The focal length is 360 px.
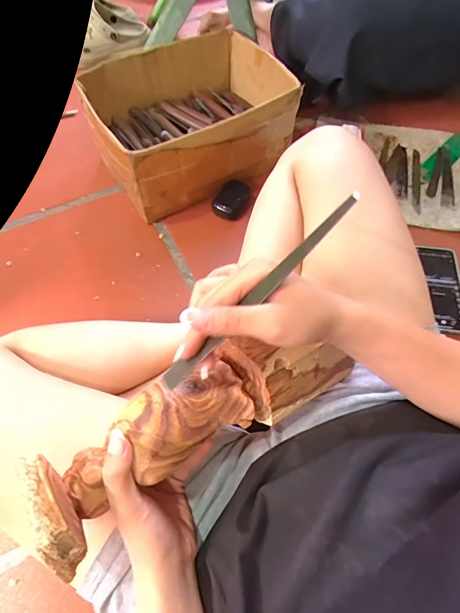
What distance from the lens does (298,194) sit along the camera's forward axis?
1.493 feet

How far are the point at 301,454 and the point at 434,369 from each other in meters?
0.126

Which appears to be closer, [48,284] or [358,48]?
[48,284]

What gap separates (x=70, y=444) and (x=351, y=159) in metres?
0.434

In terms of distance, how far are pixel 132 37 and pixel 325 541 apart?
109.1cm

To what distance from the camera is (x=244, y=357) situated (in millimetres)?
314

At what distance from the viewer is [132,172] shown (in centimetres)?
55.8

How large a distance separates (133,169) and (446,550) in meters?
0.557

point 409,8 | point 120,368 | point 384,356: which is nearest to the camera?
point 384,356

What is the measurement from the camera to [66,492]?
0.263 meters

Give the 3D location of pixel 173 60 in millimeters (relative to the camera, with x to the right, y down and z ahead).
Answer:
(-111, -478, 708)

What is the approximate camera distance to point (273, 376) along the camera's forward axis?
12.06 inches

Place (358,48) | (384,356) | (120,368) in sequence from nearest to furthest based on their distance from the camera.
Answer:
(384,356) → (120,368) → (358,48)

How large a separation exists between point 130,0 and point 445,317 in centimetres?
136.0

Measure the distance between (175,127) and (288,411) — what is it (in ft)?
1.935

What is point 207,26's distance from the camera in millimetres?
870

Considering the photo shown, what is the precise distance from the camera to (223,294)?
25.7 cm

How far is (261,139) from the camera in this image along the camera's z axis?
0.649 meters

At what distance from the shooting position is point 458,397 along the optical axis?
28.8cm

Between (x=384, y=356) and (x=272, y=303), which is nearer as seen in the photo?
(x=272, y=303)

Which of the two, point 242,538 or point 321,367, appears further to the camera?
point 321,367

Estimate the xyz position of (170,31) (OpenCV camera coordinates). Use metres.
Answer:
(-0.118, -0.549, 0.726)

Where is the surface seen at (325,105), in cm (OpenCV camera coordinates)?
(22.0, -46.3, 83.9)
